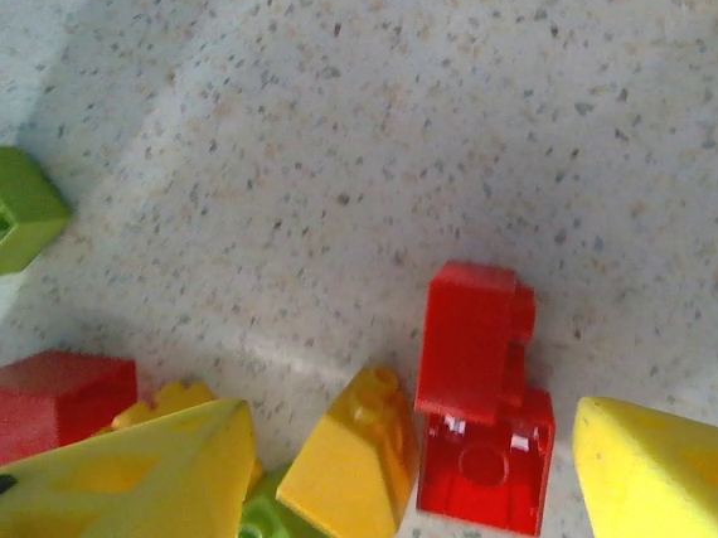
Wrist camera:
Seen through the back of a slide of this image, which side holds the green brick at pixel 34,216, right or left?
right

If the camera pans left, will the green brick at pixel 34,216 drift toward the middle of the frame?
yes

